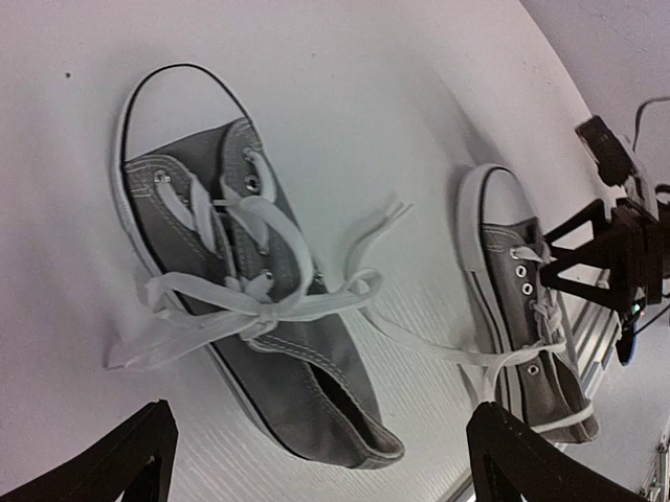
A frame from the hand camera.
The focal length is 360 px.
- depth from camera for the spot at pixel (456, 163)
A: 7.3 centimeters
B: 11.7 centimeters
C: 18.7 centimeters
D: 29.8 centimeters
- D
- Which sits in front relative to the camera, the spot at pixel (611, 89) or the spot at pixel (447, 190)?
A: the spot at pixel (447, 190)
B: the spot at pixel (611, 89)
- A
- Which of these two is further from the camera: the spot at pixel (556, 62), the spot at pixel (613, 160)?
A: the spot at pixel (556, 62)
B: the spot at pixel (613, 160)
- A
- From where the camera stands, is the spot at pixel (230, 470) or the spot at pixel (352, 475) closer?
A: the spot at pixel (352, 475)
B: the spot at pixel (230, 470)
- B
